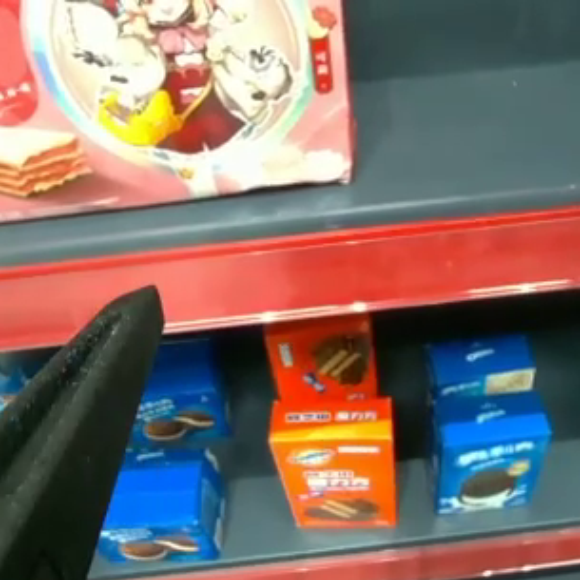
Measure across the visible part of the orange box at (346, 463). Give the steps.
Real size ≈ 9.5 cm
Edge pixels: (279, 466), (395, 462)
Size in the image = √((395 - 279)² + (466 - 462)²) = 116 px
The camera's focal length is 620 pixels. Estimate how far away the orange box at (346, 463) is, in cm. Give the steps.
Distance = focal length × real size / size in the image = 620 × 9.5 / 116 = 50.8 cm
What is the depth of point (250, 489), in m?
0.63
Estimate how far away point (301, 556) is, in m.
0.59
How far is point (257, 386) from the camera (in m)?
0.70
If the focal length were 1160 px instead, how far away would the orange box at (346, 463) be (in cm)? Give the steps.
Distance = focal length × real size / size in the image = 1160 × 9.5 / 116 = 95.0 cm
